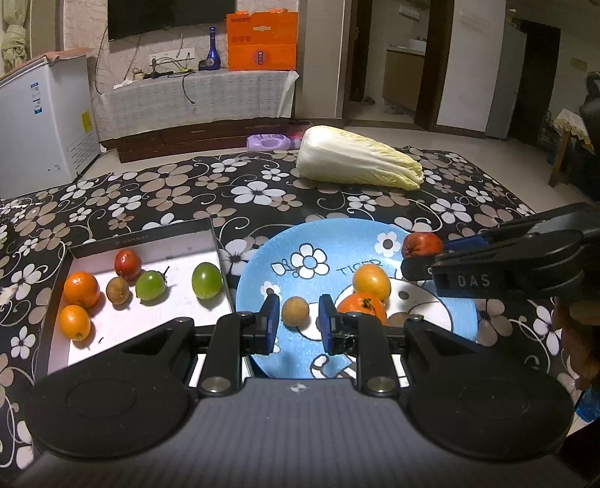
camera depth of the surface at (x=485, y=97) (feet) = 7.4
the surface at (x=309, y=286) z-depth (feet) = 0.9
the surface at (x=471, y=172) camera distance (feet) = 1.7
